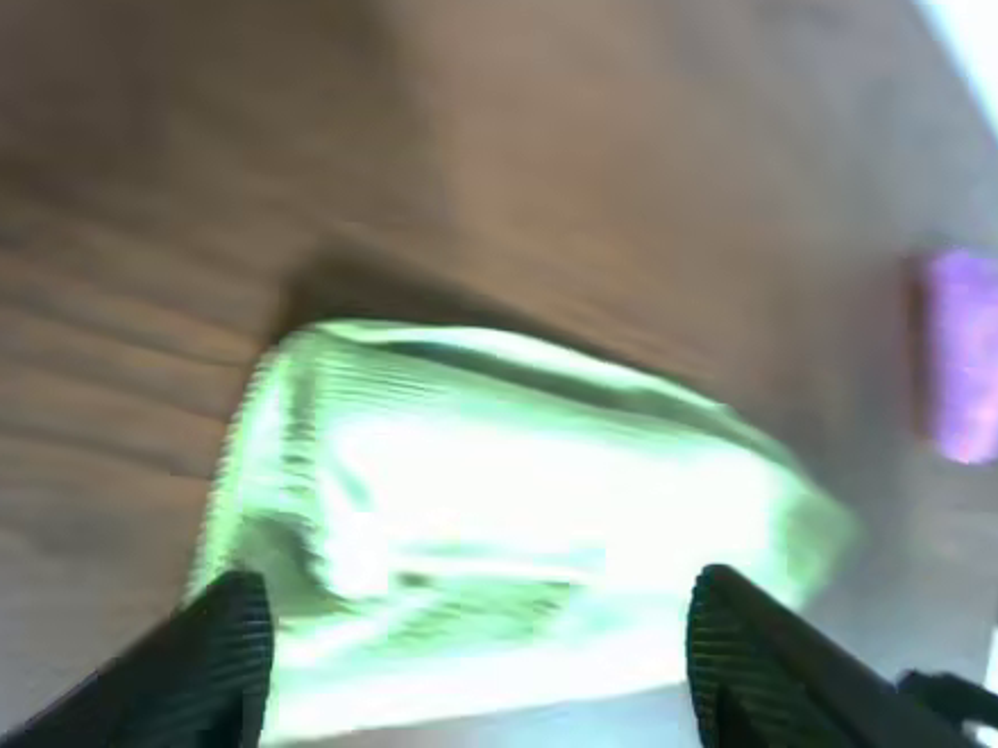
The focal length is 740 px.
Tell me whether the jaws would still fall short of the cloth located at (488, 490) once pushed 4.9 centimetres along their axis. (yes/no) Answer: Yes
Tell me if the tool tip is pointed at the cloth located at (488, 490) with no more than 5 centimetres of miss. (yes/no) Answer: No
